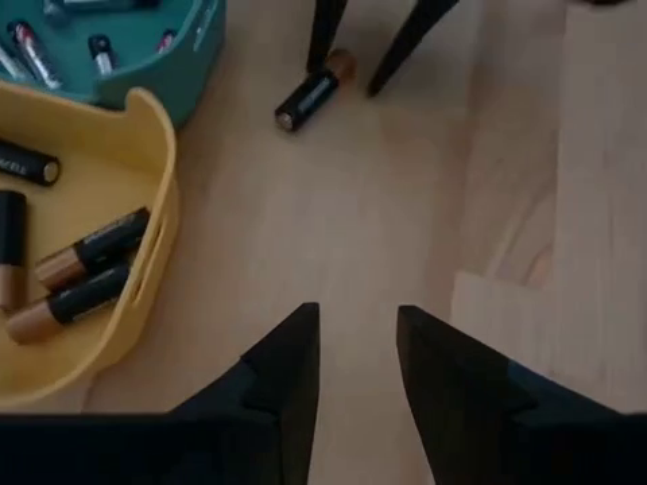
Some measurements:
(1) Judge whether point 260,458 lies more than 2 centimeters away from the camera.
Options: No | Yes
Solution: Yes
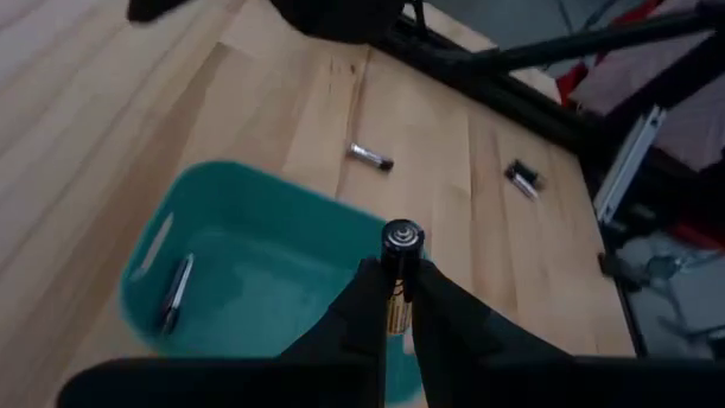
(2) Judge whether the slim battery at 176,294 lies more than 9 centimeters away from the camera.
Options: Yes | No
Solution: Yes
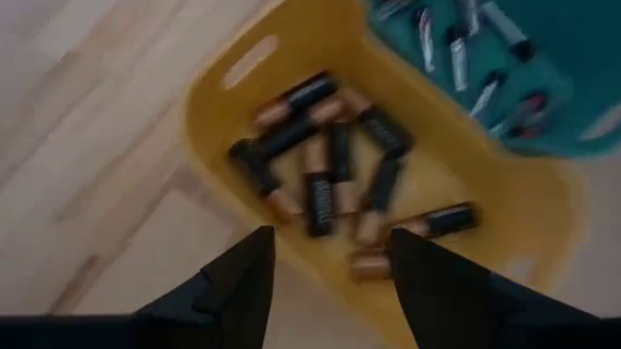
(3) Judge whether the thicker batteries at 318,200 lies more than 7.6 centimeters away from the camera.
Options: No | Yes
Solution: Yes
